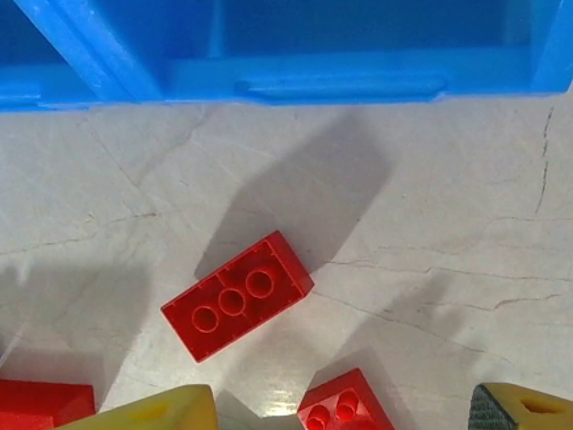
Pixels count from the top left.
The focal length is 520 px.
**If the image were flipped top-to-bottom, would the red block located at <260, 282> lie to the left or right of the red lego located at <4, 412>?**
right

**Using pixel coordinates with the origin at the top-left corner, does the red block located at <260, 282> have a smaller x value than the red lego located at <4, 412>?**
no

